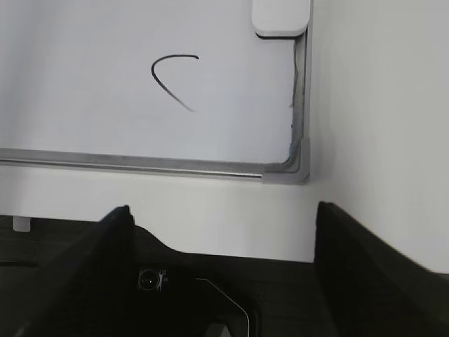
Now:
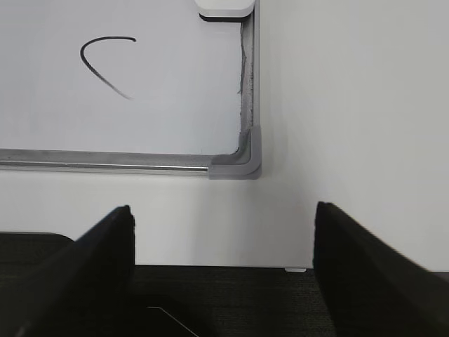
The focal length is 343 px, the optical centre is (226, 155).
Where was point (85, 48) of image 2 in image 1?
[155, 65]
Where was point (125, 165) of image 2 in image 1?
[191, 170]
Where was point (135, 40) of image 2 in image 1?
[197, 57]
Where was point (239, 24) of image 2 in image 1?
[292, 41]
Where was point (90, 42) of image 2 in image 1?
[159, 60]
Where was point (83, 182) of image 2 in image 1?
[156, 183]
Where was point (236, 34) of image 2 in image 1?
[289, 51]
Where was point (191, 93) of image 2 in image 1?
[247, 106]
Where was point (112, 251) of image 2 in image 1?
on the gripper
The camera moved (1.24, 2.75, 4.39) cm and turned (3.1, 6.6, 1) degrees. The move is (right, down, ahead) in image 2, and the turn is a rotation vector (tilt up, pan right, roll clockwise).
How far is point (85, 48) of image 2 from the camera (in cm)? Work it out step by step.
Same point in image 1: (155, 65)
Lens distortion: small
Corrected for the turn = (155, 65) rotated by (-3.1, -6.6, -1) degrees = (112, 84)
Disparity in y = 84 - 48 = 36 px
Pixels from centre = 84 - 155 = -71 px
Depth = (focal length * move down - pixels from centre * move ahead) / disparity = (343 * 2.75 - (-71) * 4.39) / 36 = (943.25 - (-311.69)) / 36 = 1254.94 / 36 = 34.9 cm
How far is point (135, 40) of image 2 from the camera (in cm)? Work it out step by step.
Same point in image 1: (197, 57)
Lens distortion: small
Corrected for the turn = (197, 57) rotated by (-3.1, -6.6, -1) degrees = (156, 76)
Disparity in y = 76 - 40 = 36 px
Pixels from centre = 76 - 155 = -79 px
Depth = (focal length * move down - pixels from centre * move ahead) / disparity = (343 * 2.75 - (-79) * 4.39) / 36 = (943.25 - (-346.81)) / 36 = 1290.06 / 36 = 35.8 cm
